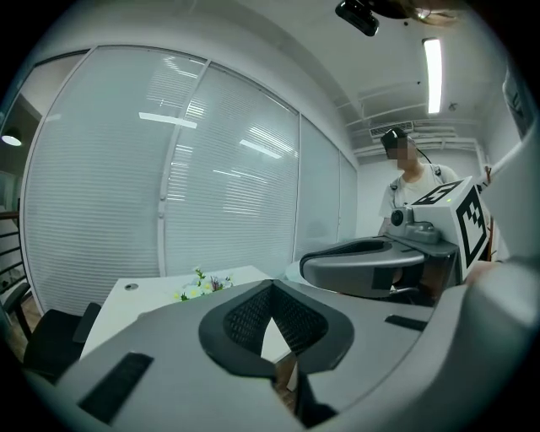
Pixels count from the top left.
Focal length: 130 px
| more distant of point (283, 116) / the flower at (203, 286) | Point (283, 116) |
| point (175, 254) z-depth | 0.65m |
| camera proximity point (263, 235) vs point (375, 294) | Point (375, 294) |
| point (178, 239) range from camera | 0.66m |
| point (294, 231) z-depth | 1.24m |
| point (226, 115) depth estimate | 0.77m |
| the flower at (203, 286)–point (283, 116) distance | 1.48m |
